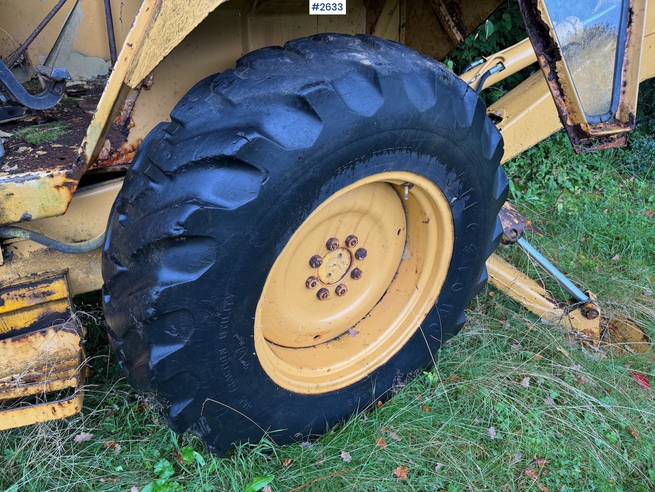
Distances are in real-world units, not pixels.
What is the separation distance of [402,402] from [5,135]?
5.44 feet

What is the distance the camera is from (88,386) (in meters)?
2.19

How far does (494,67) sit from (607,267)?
1657 mm

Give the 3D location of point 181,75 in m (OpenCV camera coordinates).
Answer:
(-0.44, -0.52, 1.69)

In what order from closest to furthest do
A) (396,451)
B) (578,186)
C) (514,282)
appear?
(396,451) < (514,282) < (578,186)

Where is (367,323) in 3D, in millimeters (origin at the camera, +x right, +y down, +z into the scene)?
(156, 299, 2156)

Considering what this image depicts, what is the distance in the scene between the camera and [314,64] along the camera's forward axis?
1.50m

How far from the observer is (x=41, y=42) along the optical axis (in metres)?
2.12

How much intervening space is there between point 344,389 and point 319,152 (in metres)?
0.95

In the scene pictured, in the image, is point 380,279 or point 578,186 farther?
point 578,186

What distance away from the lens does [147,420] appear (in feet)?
6.95

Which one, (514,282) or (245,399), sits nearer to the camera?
(245,399)

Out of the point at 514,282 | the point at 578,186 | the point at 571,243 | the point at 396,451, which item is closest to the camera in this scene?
the point at 396,451

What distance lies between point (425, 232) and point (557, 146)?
2824 millimetres

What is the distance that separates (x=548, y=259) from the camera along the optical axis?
3.25 m

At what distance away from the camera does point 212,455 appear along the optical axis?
71.3 inches

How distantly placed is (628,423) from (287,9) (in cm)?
204

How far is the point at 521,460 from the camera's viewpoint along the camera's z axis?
6.73 ft

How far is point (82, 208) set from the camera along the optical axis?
167cm

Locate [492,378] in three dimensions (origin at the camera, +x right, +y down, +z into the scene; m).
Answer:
(0.69, 0.56, 2.33)

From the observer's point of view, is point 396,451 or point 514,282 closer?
point 396,451

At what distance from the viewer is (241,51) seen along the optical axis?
1.82 metres

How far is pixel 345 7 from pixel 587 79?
2.82 ft
